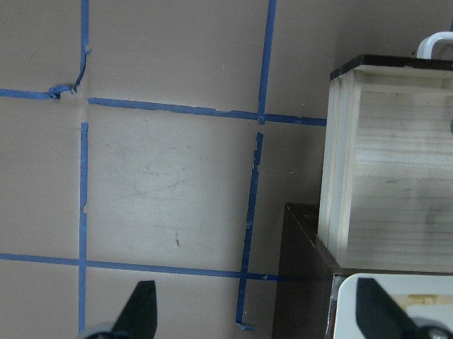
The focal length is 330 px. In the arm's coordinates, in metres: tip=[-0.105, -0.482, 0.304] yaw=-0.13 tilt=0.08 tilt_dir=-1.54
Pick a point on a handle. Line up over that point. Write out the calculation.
Handle: at (425, 49)
Going straight down, the gripper lands at: (234, 170)
Gap right in the picture ≈ 0.218 m
Gap up in the picture ≈ 0.153 m
Picture right, in the arm's axes = (cos(yaw), sin(yaw)) = (cos(-0.13), sin(-0.13)) = (0.992, -0.130)
Picture up, in the arm's axes = (-sin(yaw), cos(yaw)) = (0.130, 0.992)
Move = gap right × picture right + gap up × picture up = 0.218 × (0.992, -0.130) + 0.153 × (0.130, 0.992) = (0.236, 0.123) m
Goal = tip + move = (-0.105, -0.482) + (0.236, 0.123) = (0.131, -0.359) m
Distance to move = √(0.236² + 0.123²) = 0.266 m
Lined up already (within 0.02 m)? 0.266 ≥ 0.02, so no
